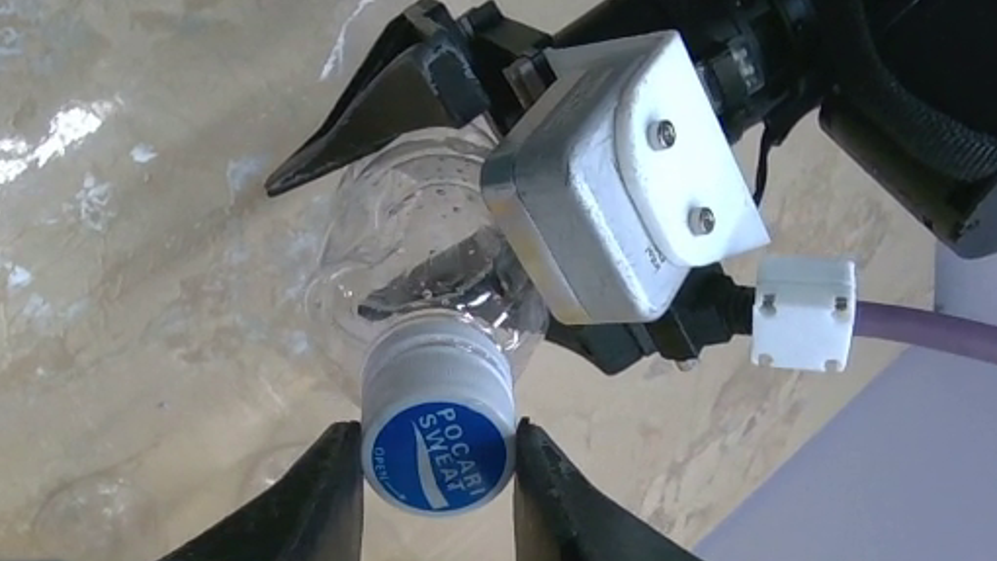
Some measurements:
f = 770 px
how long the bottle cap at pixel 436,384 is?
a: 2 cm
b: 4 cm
b
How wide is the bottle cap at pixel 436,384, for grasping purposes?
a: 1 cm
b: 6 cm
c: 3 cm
c
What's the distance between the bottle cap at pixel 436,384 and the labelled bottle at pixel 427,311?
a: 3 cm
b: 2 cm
a
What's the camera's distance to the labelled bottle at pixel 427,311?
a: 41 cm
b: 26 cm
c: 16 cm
c
